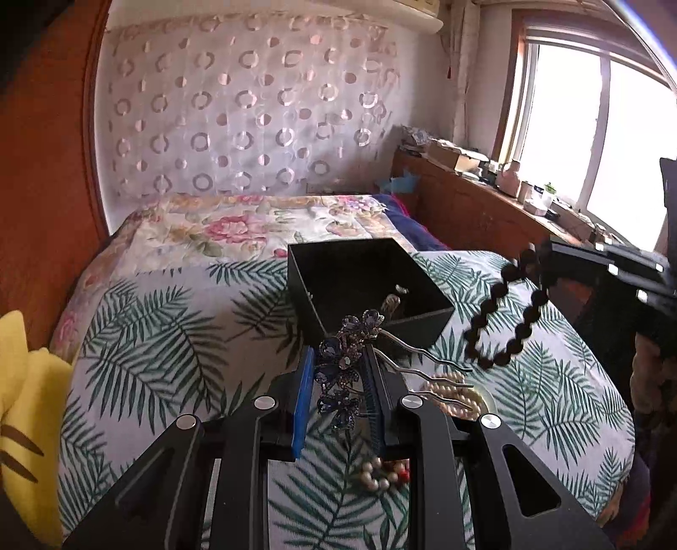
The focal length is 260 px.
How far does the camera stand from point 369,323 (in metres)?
0.137

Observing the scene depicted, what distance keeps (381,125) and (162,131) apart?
1.709m

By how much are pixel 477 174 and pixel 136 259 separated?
199.4cm

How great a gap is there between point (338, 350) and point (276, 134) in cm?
197.1

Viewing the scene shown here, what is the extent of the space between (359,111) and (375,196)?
0.869 m

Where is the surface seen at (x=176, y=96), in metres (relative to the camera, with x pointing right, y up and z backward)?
(-1.120, 1.328, -1.168)

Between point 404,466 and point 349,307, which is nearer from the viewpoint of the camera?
point 404,466

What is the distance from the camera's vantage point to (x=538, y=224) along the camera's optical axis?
1.009m

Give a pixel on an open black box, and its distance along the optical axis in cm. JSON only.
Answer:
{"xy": [364, 288], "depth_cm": 31.1}

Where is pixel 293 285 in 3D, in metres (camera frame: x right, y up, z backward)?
(-0.045, 0.002, -0.261)

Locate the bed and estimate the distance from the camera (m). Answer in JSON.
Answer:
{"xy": [161, 322], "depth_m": 0.229}

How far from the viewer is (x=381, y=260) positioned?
0.311 metres

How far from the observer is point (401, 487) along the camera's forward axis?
144 millimetres

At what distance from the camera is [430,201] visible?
1765 mm

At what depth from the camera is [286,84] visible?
4.647ft

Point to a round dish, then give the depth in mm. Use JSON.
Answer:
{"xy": [461, 398], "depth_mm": 196}

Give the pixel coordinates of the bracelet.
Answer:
(504,322)

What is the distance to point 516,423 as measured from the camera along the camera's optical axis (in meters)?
0.183

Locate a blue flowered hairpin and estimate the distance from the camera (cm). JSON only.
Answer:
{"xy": [341, 372], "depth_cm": 12.2}

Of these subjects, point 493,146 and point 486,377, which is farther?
point 493,146

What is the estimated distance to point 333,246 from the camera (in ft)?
0.927

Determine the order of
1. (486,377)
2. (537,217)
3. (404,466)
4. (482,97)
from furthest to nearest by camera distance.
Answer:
1. (482,97)
2. (537,217)
3. (486,377)
4. (404,466)
